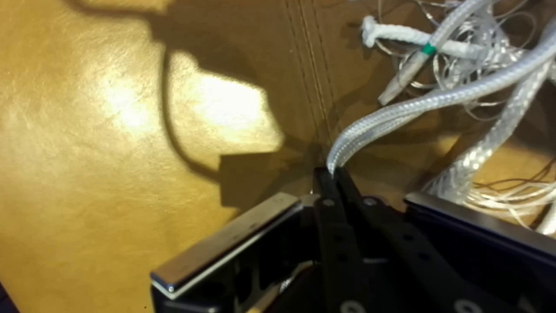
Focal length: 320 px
### how far pixel (91, 72) from the tan leather seat at (78, 209)
0.079 metres

### Compare pixel (362, 15) with the tan leather seat at (78, 209): which one is closer to the camera?
pixel (362, 15)

### Estimate depth: pixel (163, 39).
0.159 metres

### How far does pixel (362, 15) sit from pixel (426, 284)?
0.120 metres

### Please compute the straight-line distance between pixel (514, 181) and pixel (163, 39).
0.191 metres

### Can you tell how far pixel (364, 134) is from the camera?
0.154 metres

